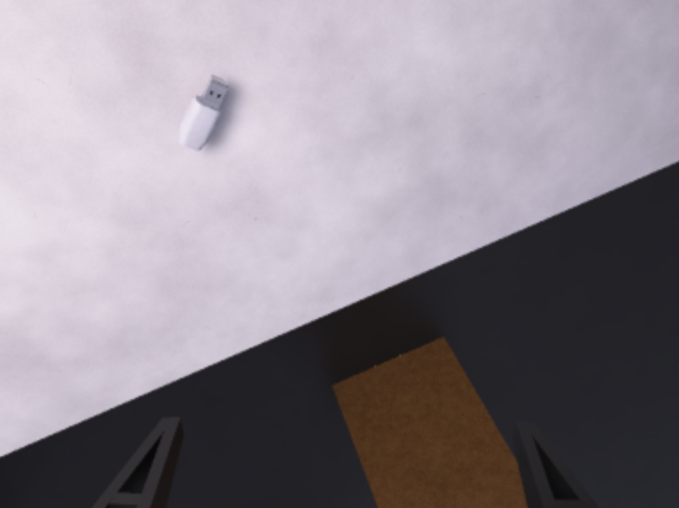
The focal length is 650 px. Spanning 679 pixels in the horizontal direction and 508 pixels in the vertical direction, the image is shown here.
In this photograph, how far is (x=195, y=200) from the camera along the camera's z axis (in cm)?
33.2

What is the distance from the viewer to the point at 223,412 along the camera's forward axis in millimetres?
1806

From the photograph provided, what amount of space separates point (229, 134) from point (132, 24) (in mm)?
64

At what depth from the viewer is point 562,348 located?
2095 mm

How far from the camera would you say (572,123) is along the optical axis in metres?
0.373

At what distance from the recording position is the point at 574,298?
6.410 feet

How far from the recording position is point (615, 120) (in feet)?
1.250

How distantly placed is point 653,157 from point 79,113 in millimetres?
330

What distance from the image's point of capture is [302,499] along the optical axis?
7.224ft

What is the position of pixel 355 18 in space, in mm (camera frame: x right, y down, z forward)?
(7, -105, 301)

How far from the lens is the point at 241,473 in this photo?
2.005 m

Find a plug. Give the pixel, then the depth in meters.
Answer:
(204,114), 0.295 meters

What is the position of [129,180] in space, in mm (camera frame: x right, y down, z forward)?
(-101, -35, 315)
